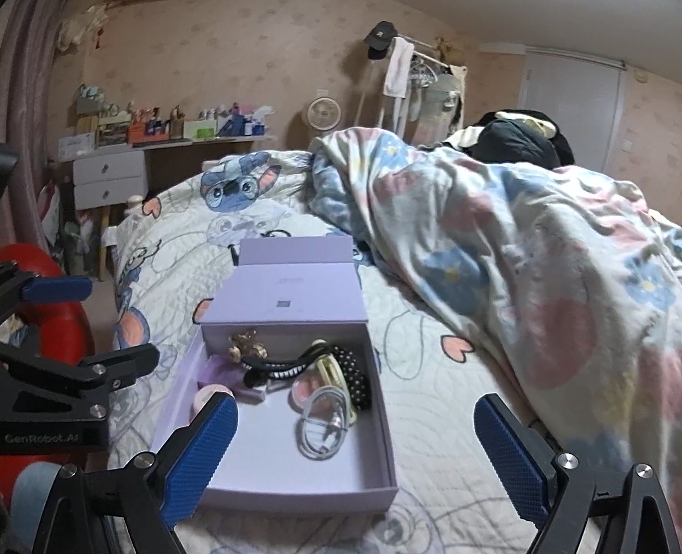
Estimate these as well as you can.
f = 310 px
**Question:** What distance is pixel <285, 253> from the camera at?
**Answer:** 23.2in

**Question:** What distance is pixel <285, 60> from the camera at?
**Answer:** 64.6in

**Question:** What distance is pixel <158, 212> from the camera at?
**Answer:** 26.1in

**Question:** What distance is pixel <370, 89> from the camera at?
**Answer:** 78.0in

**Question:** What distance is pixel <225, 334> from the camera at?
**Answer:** 14.9in

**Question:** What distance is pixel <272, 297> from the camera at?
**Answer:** 17.3in

